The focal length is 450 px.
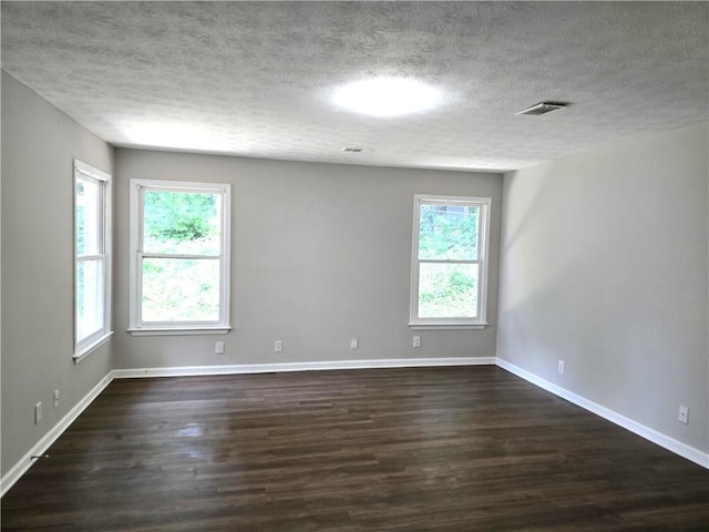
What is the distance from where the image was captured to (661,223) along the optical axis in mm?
3311

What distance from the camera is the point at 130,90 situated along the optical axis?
2.62 metres

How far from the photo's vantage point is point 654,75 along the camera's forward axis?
2193 mm

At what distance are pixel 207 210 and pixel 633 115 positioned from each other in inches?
150

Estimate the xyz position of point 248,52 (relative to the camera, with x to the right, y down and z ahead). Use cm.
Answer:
(-48, -96, 204)

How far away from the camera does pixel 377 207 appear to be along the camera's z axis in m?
5.11

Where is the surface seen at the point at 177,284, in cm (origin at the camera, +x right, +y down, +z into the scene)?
(-183, 19, 469)

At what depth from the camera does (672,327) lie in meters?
3.23

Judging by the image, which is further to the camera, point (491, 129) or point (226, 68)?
point (491, 129)

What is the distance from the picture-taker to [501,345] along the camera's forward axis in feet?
17.9

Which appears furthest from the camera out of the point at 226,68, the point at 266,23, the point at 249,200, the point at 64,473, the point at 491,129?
the point at 249,200

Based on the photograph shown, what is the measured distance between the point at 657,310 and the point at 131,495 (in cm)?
370

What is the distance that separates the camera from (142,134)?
3.78 m

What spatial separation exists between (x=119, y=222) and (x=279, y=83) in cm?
284

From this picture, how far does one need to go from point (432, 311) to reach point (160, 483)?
3516mm

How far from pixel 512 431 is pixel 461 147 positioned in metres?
2.39

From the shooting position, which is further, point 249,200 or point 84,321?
point 249,200

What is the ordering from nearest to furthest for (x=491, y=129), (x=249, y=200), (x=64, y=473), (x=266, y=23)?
1. (x=266, y=23)
2. (x=64, y=473)
3. (x=491, y=129)
4. (x=249, y=200)

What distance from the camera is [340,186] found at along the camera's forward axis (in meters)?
5.00

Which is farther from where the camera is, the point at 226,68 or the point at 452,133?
the point at 452,133

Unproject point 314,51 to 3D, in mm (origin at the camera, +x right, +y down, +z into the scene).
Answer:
(-180, -952, 2006)

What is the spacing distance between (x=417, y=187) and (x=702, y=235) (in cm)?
279

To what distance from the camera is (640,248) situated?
349 cm
